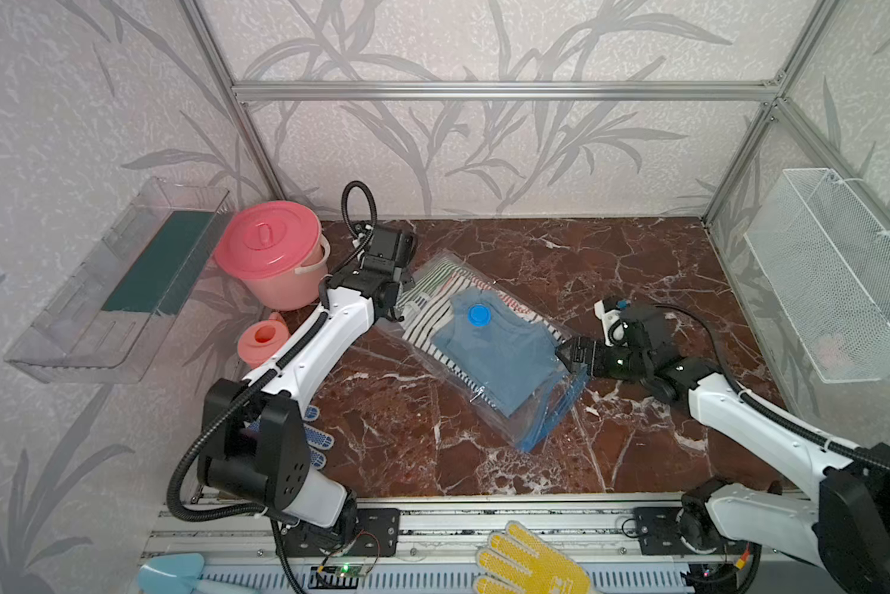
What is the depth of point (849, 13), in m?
0.81
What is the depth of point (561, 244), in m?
1.17
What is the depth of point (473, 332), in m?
0.96
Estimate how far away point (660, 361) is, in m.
0.66
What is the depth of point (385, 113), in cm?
102.7
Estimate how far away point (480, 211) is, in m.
1.26
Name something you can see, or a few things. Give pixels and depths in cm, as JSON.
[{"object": "clear plastic vacuum bag", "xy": [496, 350], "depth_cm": 91.6}, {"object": "black white striped garment", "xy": [419, 321], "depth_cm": 98.7}, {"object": "blue tank top", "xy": [509, 357], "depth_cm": 91.8}, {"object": "white wire mesh basket", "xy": [867, 326], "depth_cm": 62.9}, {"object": "blue vacuum valve cap", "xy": [479, 315], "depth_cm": 96.5}, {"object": "pink bucket with lid", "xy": [280, 249], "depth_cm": 91.5}]
